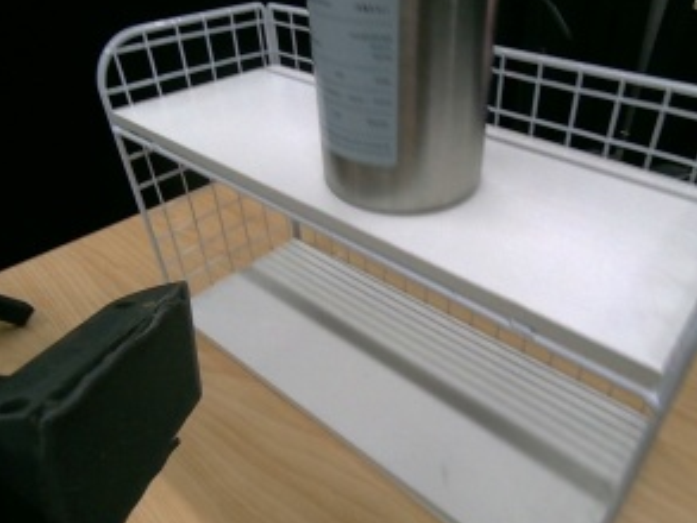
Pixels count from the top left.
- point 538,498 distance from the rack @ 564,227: 18.7 cm.
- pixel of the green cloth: No green cloth in this image.
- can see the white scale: No.
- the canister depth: 21.7 cm.
